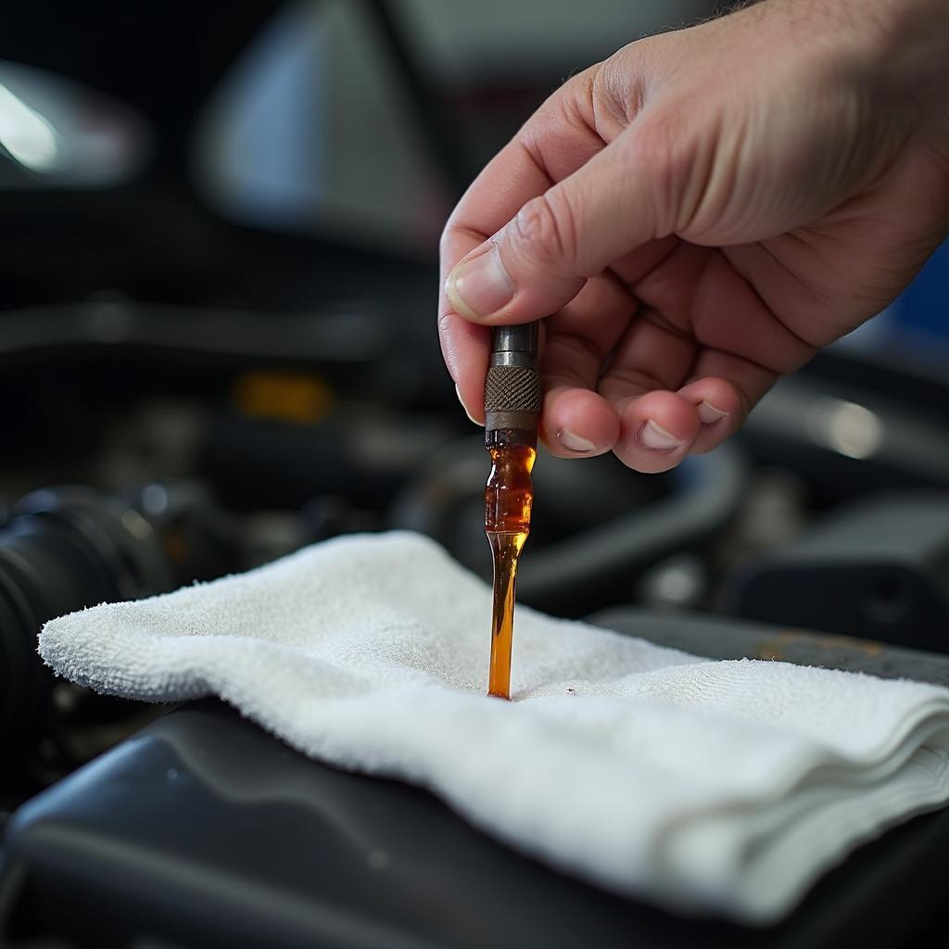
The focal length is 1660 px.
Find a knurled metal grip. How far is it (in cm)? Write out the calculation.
Pixel: (512, 385)
Edge pixels: (510, 442), (515, 325)
Apparent size = √((515 − 510)² + (442 − 325)²) = 117 px
Real size ≈ 3.1 cm
Depth = focal length × real size / apparent size = 1660 × 3.1 / 117 = 44.0 cm
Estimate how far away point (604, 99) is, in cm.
45.7
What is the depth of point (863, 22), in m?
0.422
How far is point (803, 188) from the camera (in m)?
0.428
